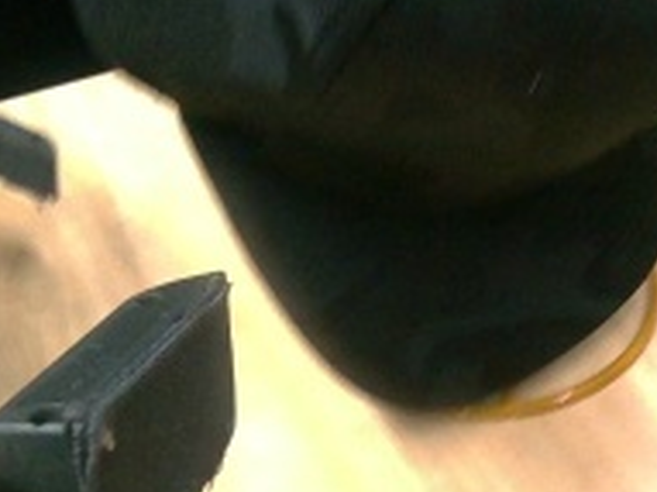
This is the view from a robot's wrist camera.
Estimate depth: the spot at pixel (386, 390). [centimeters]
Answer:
About 24.0 cm from the camera.
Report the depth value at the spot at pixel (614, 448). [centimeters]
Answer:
About 25.2 cm from the camera.
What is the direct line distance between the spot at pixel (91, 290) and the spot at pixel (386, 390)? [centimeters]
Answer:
That's roughly 16.6 cm.
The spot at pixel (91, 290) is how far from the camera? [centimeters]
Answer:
I'd say 35.0 cm.
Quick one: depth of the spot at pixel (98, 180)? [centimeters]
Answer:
41.5 cm.
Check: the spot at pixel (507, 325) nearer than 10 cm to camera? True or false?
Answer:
False.
